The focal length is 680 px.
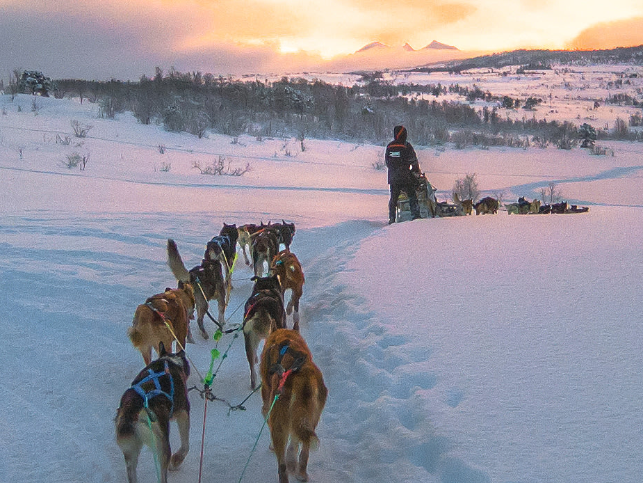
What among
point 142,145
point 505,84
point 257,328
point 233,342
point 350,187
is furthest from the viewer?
point 505,84

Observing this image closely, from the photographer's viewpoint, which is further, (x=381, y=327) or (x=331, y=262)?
(x=331, y=262)

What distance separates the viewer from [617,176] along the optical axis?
27.9 metres

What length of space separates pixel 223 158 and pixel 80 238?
497 inches

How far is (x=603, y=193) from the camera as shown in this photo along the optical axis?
23280mm

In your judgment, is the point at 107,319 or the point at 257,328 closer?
the point at 257,328

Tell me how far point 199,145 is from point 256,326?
22219 millimetres

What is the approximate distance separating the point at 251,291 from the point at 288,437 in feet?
16.9

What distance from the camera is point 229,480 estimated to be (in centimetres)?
444

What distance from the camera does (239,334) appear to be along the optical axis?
24.7ft

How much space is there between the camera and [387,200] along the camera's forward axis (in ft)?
63.3

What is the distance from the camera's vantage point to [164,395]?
13.8 feet

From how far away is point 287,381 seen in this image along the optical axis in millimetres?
4020

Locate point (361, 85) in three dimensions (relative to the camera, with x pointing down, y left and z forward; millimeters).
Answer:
(-15756, -3962, 67987)

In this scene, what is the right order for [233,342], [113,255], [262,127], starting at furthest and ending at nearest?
[262,127], [113,255], [233,342]

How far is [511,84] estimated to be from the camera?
240 feet

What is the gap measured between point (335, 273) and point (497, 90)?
62325 millimetres

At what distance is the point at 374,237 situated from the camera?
11.2m

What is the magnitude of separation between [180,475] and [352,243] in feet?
23.3

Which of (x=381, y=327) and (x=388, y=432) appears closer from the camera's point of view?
(x=388, y=432)

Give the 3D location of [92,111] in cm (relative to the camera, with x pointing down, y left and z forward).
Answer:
(-629, 1104, 3221)

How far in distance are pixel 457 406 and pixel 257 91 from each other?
4354 cm

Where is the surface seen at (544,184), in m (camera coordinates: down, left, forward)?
(-2.19, -8.37, 25.56)
